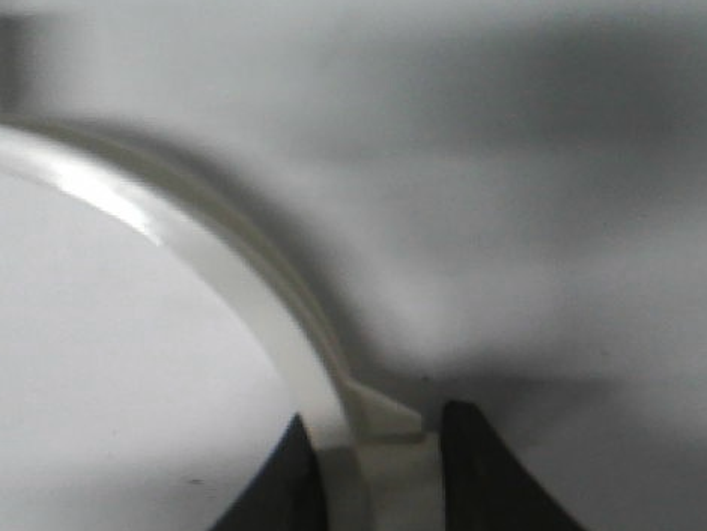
- Pixel (536, 167) — depth?
(A) 117 millimeters (B) 58 millimeters (C) 29 millimeters (D) 14 millimeters
- A
- Pixel (585, 185) — depth?
(A) 117 millimeters (B) 58 millimeters (C) 236 millimeters
- A
- Pixel (545, 297) — depth?
(A) 39 millimeters (B) 68 millimeters (C) 120 millimeters (D) 212 millimeters
- C
